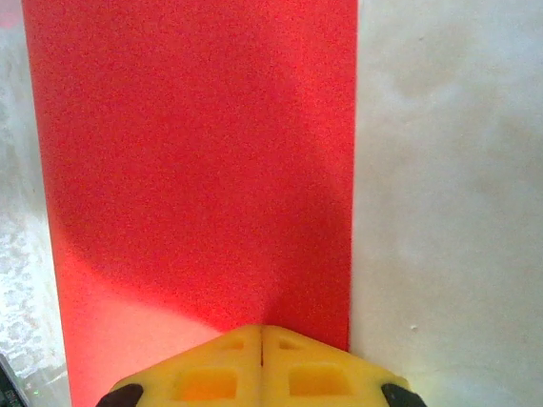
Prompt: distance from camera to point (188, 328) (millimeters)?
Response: I'd estimate 113 millimeters.

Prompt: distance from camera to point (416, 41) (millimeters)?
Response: I'd estimate 59 millimeters.

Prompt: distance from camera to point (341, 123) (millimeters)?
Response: I'd estimate 70 millimeters.

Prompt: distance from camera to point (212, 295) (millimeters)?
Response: I'd estimate 103 millimeters.

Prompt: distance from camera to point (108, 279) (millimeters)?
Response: I'd estimate 149 millimeters.

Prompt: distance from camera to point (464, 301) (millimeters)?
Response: I'd estimate 61 millimeters.

